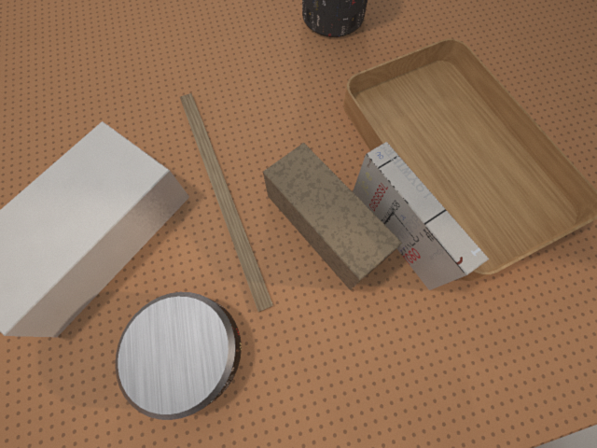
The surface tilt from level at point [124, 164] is 0°.
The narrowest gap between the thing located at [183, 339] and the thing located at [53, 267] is 0.05 meters.
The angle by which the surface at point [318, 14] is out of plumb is 0°.
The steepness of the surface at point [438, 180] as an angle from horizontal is 0°.
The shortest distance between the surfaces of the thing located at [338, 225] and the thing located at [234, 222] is 0.03 meters.
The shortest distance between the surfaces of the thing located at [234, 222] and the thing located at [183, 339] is 0.02 meters.
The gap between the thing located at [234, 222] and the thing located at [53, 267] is 0.02 meters.
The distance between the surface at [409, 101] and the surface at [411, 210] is 0.17 meters.
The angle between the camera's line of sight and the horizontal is 70°.
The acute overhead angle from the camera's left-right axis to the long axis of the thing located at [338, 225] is 50°.
